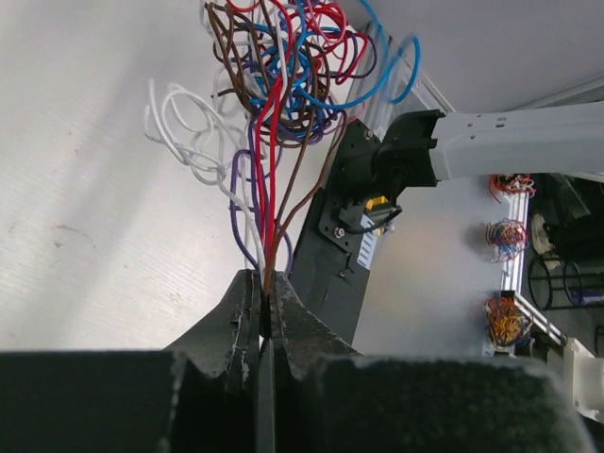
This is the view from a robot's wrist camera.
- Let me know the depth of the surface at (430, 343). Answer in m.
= 0.669
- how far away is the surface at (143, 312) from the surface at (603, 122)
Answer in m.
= 0.436
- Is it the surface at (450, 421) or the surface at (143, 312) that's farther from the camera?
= surface at (143, 312)
